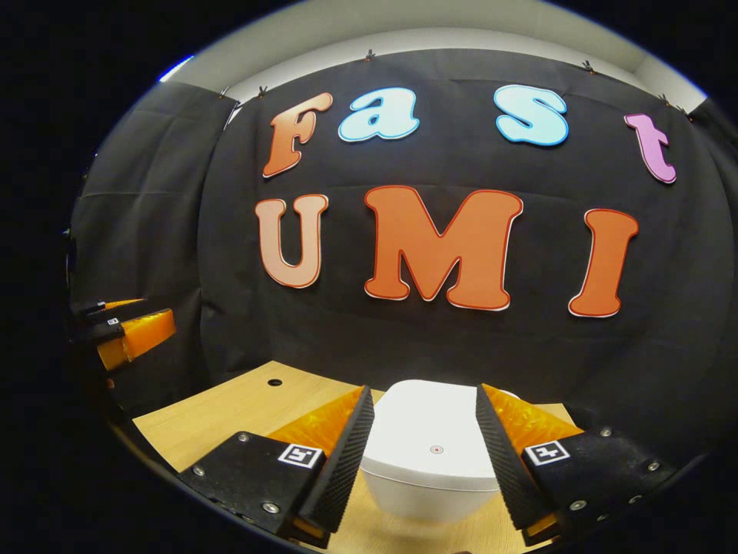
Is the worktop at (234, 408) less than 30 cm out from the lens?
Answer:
no
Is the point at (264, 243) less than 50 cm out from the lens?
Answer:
no
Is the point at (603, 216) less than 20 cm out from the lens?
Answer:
no
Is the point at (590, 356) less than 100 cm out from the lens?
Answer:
yes
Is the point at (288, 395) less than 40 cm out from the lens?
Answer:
no
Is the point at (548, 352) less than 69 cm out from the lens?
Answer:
yes
